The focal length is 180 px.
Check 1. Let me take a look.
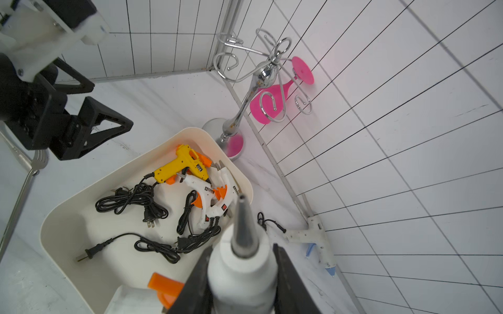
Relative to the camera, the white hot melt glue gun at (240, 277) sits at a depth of 0.065 m.
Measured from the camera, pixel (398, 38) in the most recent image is 0.318 m away.
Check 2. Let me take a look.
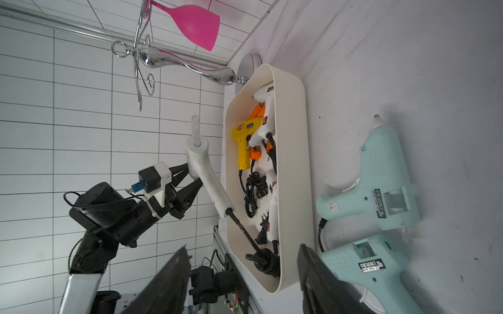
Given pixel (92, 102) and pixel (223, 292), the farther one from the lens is pixel (92, 102).
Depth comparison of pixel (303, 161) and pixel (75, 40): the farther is pixel (75, 40).
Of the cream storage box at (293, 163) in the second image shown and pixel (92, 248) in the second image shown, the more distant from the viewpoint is pixel (92, 248) in the second image shown.
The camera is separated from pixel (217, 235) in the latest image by 0.825 m.
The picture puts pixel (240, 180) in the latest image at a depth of 0.487 m.
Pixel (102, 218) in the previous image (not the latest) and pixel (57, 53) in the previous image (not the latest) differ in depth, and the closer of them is pixel (57, 53) in the previous image (not the latest).
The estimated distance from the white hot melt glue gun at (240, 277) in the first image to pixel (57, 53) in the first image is 0.179 m.
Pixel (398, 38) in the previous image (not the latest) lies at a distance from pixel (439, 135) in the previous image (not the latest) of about 0.180 m.
